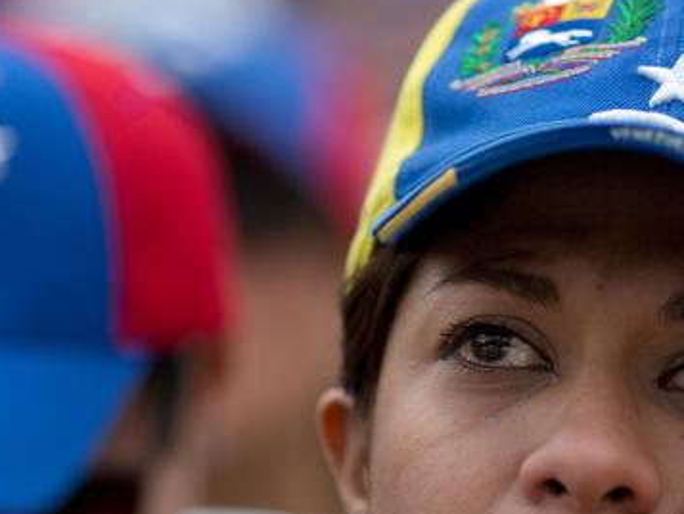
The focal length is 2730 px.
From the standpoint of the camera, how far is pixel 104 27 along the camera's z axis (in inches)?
248

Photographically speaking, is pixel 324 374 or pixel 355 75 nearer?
pixel 324 374

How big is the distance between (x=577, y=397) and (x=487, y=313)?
0.13 m

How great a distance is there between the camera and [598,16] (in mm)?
2622

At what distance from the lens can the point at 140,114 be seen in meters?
4.01

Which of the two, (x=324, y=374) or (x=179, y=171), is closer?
(x=179, y=171)

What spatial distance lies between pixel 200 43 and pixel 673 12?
353 centimetres

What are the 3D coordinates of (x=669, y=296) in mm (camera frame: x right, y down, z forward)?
(302, 36, 2506)

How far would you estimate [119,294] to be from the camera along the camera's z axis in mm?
3813

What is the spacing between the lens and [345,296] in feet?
9.19

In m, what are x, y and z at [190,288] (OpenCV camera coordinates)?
(-0.21, 0.05, 3.92)

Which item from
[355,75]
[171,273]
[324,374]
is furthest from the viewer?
[355,75]

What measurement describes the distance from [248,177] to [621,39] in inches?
128

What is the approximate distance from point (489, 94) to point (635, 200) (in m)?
0.18

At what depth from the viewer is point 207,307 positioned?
3.96m

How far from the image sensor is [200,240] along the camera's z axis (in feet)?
13.0

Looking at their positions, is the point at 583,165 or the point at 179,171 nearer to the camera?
the point at 583,165

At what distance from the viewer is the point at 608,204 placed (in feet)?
8.33

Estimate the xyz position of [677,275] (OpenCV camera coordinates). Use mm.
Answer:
(310, 16, 2514)

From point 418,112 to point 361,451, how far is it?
14.0 inches

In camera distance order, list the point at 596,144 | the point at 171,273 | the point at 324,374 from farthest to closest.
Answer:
the point at 324,374 > the point at 171,273 > the point at 596,144

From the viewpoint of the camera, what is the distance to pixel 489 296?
256 centimetres

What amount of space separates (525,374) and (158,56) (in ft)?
11.6
